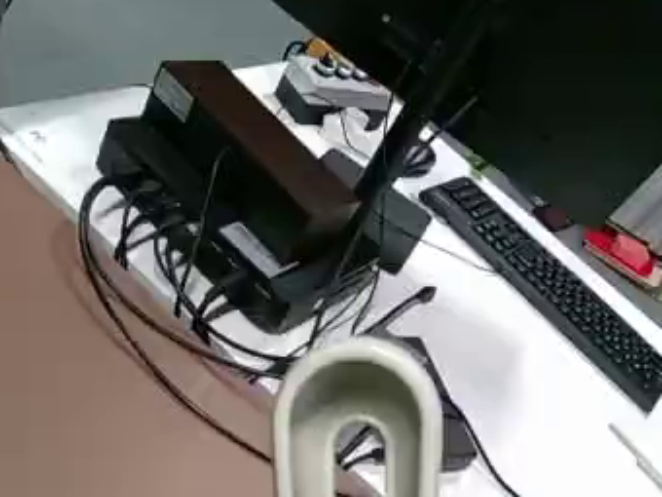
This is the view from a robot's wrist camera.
How far off is pixel (368, 112) from whoever took this picture? In inches, please. 45.8
Compare the depth of pixel (92, 283) and pixel (349, 225). Which is farther? pixel (349, 225)
What is the distance between the camera and pixel (602, 76)? In inches, please. 32.7
Distance between pixel (244, 480) and pixel (349, 225) please
In inches, please. 11.9
Camera-wise, pixel (222, 201) or pixel (244, 480), which is closer? pixel (244, 480)
Depth reading at pixel (588, 474)? In inches, please. 32.0
Let me check the distance from pixel (368, 112) to pixel (602, 76). In inches, please. 16.2
